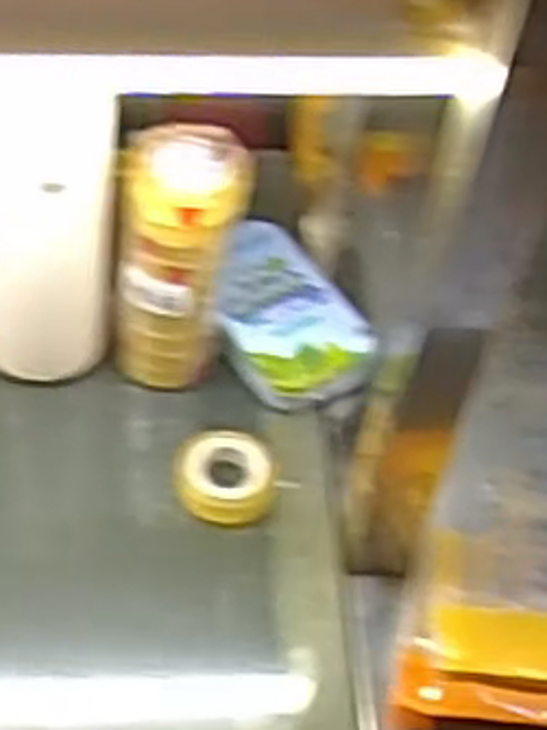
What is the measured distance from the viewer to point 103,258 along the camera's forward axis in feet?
2.18

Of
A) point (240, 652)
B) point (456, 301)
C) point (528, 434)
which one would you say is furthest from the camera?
point (528, 434)

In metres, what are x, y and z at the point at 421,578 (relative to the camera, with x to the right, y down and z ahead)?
(0.068, 0.098, 0.640)

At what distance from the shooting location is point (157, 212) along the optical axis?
24.46 inches

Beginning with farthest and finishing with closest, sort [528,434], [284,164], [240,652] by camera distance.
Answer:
1. [284,164]
2. [528,434]
3. [240,652]

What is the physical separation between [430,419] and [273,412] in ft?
0.52

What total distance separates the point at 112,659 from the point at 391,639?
0.421ft

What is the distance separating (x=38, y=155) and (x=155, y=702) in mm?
250

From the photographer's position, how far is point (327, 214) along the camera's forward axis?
32.00 inches

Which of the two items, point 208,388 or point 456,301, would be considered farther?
point 208,388

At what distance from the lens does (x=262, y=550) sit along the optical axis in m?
0.67

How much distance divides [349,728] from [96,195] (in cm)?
26.6

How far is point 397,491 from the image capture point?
60.5 cm

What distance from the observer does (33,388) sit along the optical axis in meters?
0.72

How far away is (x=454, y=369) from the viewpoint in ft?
1.82

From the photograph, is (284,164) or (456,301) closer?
(456,301)

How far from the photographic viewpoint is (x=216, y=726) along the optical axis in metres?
0.60

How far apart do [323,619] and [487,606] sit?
73mm

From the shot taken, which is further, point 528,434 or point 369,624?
point 528,434

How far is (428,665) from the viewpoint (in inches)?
24.31

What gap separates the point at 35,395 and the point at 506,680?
0.28m

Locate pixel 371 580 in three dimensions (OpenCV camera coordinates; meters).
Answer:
(0.046, 0.100, 0.649)

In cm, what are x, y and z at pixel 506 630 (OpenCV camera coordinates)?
(10.3, 11.8, 62.2)
